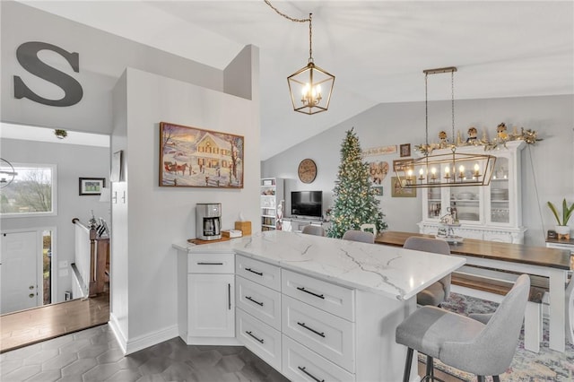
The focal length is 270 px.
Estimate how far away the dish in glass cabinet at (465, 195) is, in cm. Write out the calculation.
Edge pixels: (456, 195), (475, 196)
Physical size ~ 33.2 cm
Size in the image = sqrt((475 - 456)**2 + (196 - 195)**2) = 19 px
Distance from the camera = focal length * physical size / size in the image = 270 * 33.2 / 19 = 471.8 cm
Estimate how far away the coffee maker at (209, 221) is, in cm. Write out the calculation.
Edge pixels: (208, 202), (208, 240)
Physical size ~ 38.1 cm
Size in the image = 240 - 202 = 38 px
Distance from the camera = focal length * physical size / size in the image = 270 * 38.1 / 38 = 270.7 cm
